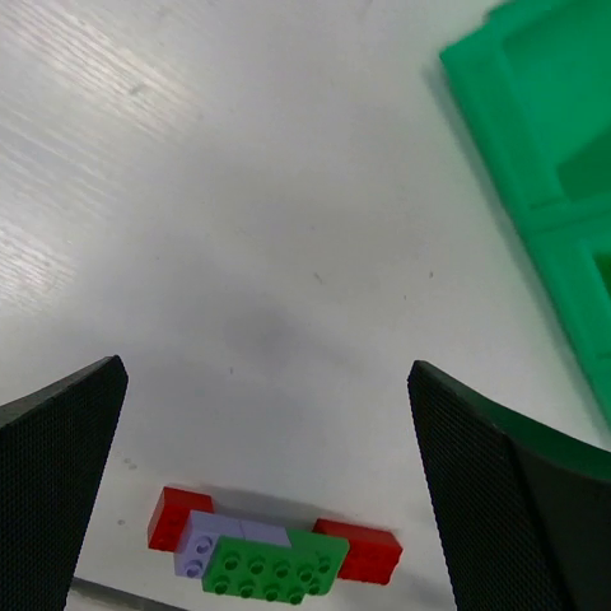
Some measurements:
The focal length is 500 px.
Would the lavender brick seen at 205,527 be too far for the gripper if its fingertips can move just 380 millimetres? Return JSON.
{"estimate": false}
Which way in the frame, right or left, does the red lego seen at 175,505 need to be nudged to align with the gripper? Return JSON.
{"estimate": "right"}
